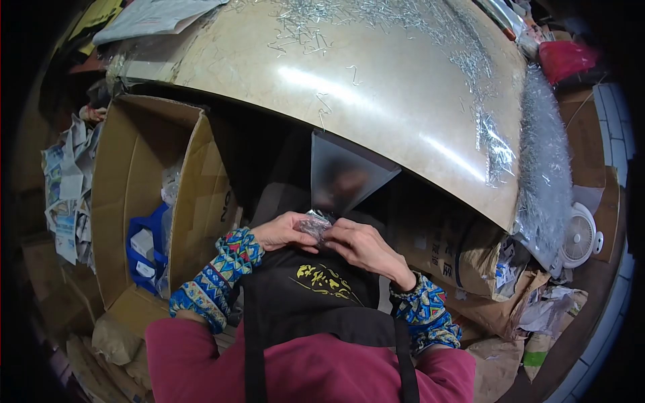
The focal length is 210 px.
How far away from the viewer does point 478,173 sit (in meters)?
0.32

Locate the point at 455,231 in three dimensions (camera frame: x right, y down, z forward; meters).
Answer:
(0.465, 0.087, 0.622)

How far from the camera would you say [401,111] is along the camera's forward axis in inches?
11.11

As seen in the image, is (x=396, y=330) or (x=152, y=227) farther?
(x=152, y=227)

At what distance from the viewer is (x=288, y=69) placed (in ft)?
0.83

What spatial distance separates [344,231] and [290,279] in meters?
0.14

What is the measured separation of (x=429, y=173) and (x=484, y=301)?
771 mm

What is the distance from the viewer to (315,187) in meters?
0.37

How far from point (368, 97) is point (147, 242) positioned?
721 millimetres

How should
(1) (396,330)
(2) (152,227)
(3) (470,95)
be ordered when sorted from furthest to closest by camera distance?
1. (2) (152,227)
2. (3) (470,95)
3. (1) (396,330)

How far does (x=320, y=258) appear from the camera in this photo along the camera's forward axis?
420mm

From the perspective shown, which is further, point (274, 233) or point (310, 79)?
point (274, 233)

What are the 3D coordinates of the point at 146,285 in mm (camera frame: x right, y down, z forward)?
(-607, 269, 471)

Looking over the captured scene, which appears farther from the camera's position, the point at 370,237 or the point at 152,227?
the point at 152,227

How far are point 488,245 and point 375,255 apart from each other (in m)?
0.47

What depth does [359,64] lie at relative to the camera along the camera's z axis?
262mm

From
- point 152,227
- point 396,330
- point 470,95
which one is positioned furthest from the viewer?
point 152,227

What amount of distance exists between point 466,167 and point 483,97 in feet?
0.58

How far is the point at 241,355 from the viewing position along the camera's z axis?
0.17m

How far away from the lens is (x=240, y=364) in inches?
6.06

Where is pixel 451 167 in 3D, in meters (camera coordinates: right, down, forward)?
(0.223, -0.070, 0.307)

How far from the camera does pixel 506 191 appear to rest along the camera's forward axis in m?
0.34

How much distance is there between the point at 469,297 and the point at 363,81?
958 millimetres
